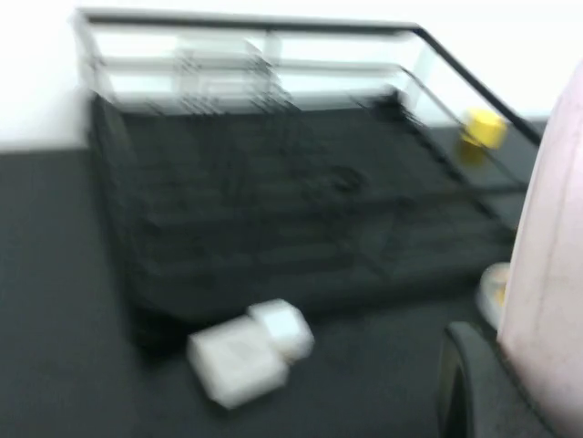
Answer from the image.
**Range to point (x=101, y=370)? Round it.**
approx. 45 cm

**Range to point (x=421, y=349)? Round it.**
approx. 51 cm

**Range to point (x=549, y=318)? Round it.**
approx. 10 cm

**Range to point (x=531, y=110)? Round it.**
approx. 88 cm

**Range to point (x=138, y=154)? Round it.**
approx. 64 cm

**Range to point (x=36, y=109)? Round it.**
approx. 67 cm

